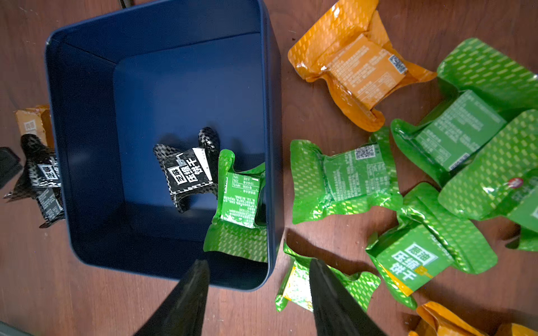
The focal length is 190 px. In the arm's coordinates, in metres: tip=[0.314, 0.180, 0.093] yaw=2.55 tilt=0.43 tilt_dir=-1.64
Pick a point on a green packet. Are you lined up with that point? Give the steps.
Green packet: pixel (238, 203)
Spot straight below the gripper: (273, 245)
Offset right in the image ≈ -0.036 m
Offset up in the image ≈ 0.014 m
Image right, in the arm's axes = (cos(yaw), sin(yaw)) = (cos(2.55), sin(2.55)) = (-0.830, 0.558)
Image up, in the arm's axes = (-sin(yaw), cos(yaw)) = (-0.558, -0.830)
Move = offset right · image right + offset up · image up = -0.036 · (-0.830, 0.558) + 0.014 · (-0.558, -0.830) = (0.022, -0.032) m
New position = tip + move = (0.314, 0.180) + (0.022, -0.032) = (0.336, 0.148) m
Length of the move = √(0.022² + (-0.032)²) = 0.039 m
Lined up (within 0.02 m)? 0.039 ≥ 0.02, so no
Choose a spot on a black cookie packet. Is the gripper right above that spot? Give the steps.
Black cookie packet: pixel (188, 168)
Spot straight below the gripper: (273, 245)
Offset right in the image ≈ -0.083 m
Offset up in the image ≈ 0.041 m
Image right, in the arm's axes = (cos(yaw), sin(yaw)) = (cos(2.55), sin(2.55)) = (-0.830, 0.558)
Image up, in the arm's axes = (-sin(yaw), cos(yaw)) = (-0.558, -0.830)
Move = offset right · image right + offset up · image up = -0.083 · (-0.830, 0.558) + 0.041 · (-0.558, -0.830) = (0.046, -0.080) m
New position = tip + move = (0.314, 0.180) + (0.046, -0.080) = (0.360, 0.100) m
Length of the move = √(0.046² + (-0.080)²) = 0.092 m
Lined up (within 0.02 m)? 0.092 ≥ 0.02, so no
